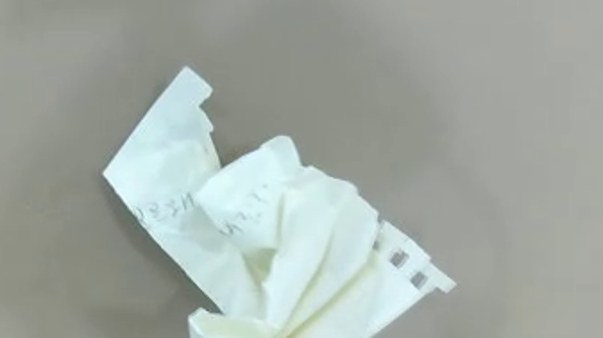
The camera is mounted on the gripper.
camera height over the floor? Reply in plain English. It's 190 millimeters up.
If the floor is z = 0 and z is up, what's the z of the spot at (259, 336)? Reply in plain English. Its height is 26 millimeters.
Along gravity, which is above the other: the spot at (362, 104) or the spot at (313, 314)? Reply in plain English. The spot at (313, 314) is higher.
